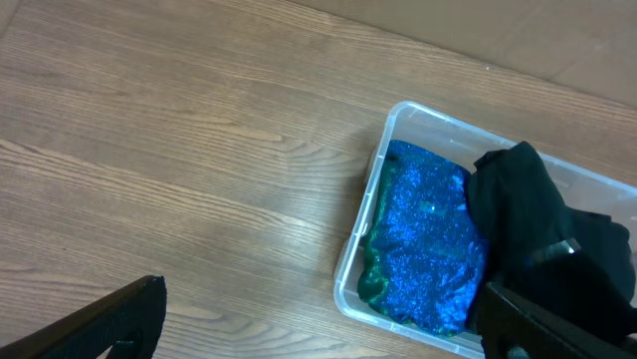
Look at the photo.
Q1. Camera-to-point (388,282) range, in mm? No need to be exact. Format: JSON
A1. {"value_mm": 374}

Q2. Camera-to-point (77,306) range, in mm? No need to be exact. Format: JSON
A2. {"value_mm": 446}

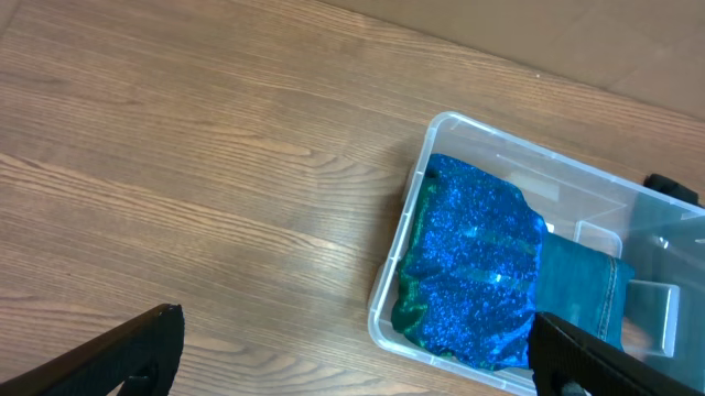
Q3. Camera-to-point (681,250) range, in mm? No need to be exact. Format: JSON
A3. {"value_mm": 464}

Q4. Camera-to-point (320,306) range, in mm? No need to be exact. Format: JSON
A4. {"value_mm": 487}

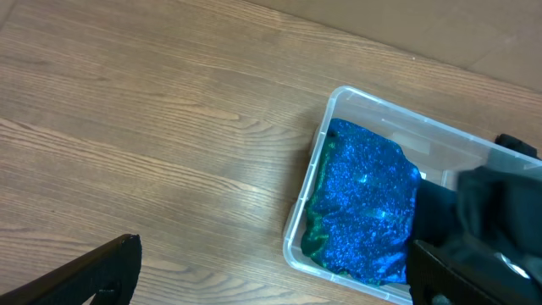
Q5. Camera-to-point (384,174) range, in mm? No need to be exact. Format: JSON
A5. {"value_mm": 404}

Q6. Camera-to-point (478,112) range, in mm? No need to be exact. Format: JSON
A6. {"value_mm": 604}

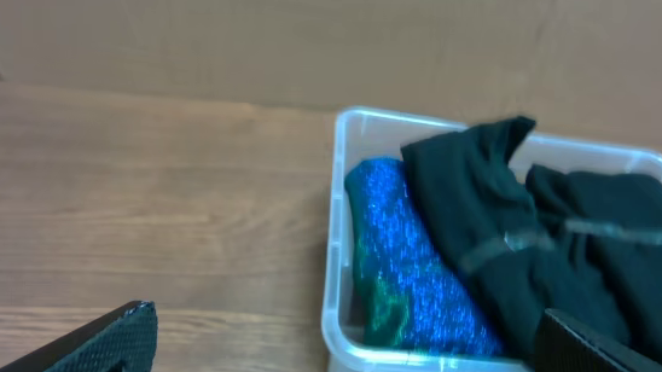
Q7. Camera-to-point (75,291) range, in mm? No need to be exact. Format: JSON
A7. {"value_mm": 382}

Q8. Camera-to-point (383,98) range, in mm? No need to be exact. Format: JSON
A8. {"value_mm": 662}

